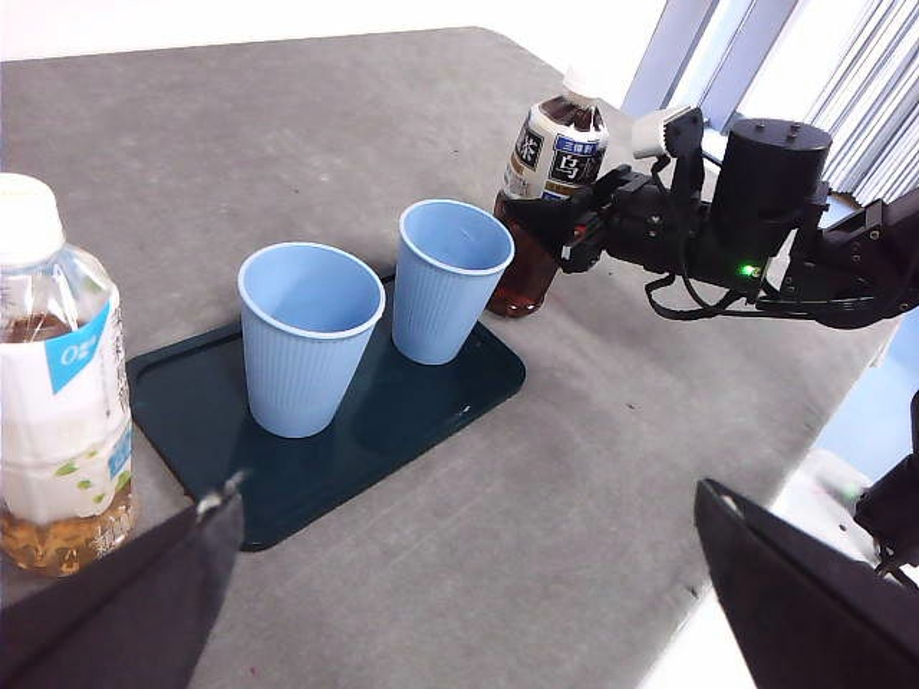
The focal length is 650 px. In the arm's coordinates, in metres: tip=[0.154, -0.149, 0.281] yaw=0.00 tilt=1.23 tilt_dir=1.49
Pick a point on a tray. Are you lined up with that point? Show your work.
Tray: pixel (432, 416)
Going straight down, the gripper lands: below the picture
Error right in the picture ~ 0.028 m
Error up in the picture ~ 0.258 m
Picture right, in the arm's axes = (cos(yaw), sin(yaw)) = (cos(0.00), sin(0.00)) = (1.000, 0.000)
Picture up, in the arm's axes = (-sin(yaw), cos(yaw)) = (0.000, 1.000)
Move = error right * picture right + error up * picture up = 0.028 * (1.000, 0.000) + 0.258 * (0.000, 1.000) = (0.028, 0.258) m
New position = tip + move = (0.154, -0.149) + (0.028, 0.258) = (0.182, 0.109) m
Distance to move = sqrt(0.028**2 + 0.258**2) = 0.260 m
Lined up (within 0.02 m)? 0.260 >= 0.02, so no
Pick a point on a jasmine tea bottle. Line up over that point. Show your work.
Jasmine tea bottle: pixel (58, 388)
Going straight down, the gripper lands: below the picture
Error right in the picture ~ -0.136 m
Error up in the picture ~ 0.102 m
Picture right, in the arm's axes = (cos(yaw), sin(yaw)) = (cos(0.00), sin(0.00)) = (1.000, 0.000)
Picture up, in the arm's axes = (-sin(yaw), cos(yaw)) = (0.000, 1.000)
Move = error right * picture right + error up * picture up = -0.136 * (1.000, 0.000) + 0.102 * (0.000, 1.000) = (-0.136, 0.102) m
New position = tip + move = (0.154, -0.149) + (-0.136, 0.102) = (0.018, -0.047) m
Distance to move = sqrt((-0.136)**2 + 0.102**2) = 0.170 m
Lined up already (within 0.02 m)? 0.170 >= 0.02, so no
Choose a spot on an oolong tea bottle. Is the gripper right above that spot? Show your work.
Oolong tea bottle: pixel (554, 188)
Going straight down, the gripper lands: below the picture
Error right in the picture ~ 0.093 m
Error up in the picture ~ 0.392 m
Picture right, in the arm's axes = (cos(yaw), sin(yaw)) = (cos(0.00), sin(0.00)) = (1.000, 0.000)
Picture up, in the arm's axes = (-sin(yaw), cos(yaw)) = (0.000, 1.000)
Move = error right * picture right + error up * picture up = 0.093 * (1.000, 0.000) + 0.392 * (0.000, 1.000) = (0.093, 0.392) m
New position = tip + move = (0.154, -0.149) + (0.093, 0.392) = (0.247, 0.243) m
Distance to move = sqrt(0.093**2 + 0.392**2) = 0.403 m
Lined up (within 0.02 m)? 0.403 >= 0.02, so no
